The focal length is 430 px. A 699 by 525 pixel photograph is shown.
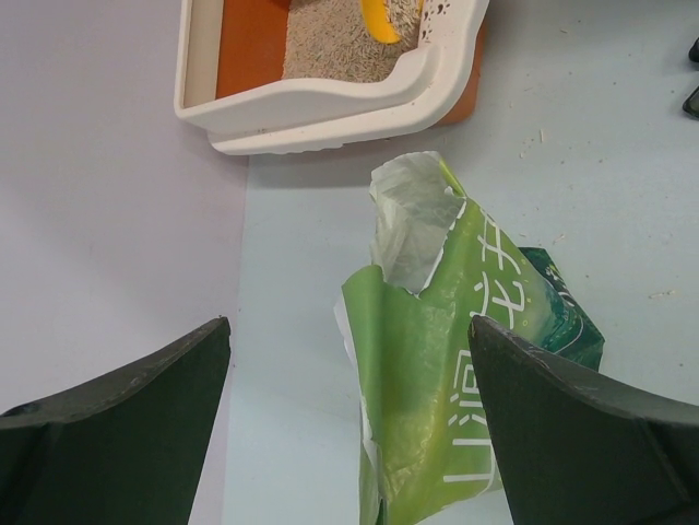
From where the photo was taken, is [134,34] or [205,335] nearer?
[205,335]

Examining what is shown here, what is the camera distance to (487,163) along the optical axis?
0.44 metres

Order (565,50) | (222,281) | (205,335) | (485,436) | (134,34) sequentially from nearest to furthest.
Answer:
(205,335) < (485,436) < (565,50) < (134,34) < (222,281)

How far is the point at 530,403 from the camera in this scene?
9.9cm

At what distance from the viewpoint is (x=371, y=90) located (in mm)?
376

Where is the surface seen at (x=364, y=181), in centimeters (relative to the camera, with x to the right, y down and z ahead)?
(1.4, -10.9, 54.6)

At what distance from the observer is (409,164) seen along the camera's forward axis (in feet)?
0.92

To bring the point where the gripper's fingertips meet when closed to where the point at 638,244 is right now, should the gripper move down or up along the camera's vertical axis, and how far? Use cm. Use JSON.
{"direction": "up", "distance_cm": 3.6}

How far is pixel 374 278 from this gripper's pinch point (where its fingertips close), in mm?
54

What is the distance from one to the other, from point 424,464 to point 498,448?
0.370ft

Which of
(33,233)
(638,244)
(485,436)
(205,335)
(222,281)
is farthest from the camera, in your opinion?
(222,281)

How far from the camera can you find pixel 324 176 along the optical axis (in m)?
0.59

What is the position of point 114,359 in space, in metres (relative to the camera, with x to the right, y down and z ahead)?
(-0.319, 0.124, 0.564)

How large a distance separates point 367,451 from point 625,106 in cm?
36.5

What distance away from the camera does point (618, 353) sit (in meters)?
0.36

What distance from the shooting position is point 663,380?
0.34 meters

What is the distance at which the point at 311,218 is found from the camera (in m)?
0.60

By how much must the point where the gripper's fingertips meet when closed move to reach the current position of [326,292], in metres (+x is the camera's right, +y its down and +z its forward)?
(-0.035, 0.018, 0.435)

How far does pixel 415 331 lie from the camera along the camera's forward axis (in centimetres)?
23.4

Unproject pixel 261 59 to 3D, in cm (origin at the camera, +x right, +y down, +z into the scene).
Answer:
(-13.2, -29.6, 60.8)

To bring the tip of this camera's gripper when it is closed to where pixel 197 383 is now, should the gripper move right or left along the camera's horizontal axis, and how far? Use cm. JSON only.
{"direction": "left", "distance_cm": 4.1}

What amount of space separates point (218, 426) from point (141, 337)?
217 millimetres

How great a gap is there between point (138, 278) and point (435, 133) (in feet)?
1.42

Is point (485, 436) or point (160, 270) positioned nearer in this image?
point (485, 436)

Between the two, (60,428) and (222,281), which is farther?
(222,281)

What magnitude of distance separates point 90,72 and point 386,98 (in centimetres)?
38.7

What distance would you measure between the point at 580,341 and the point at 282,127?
36.7 centimetres
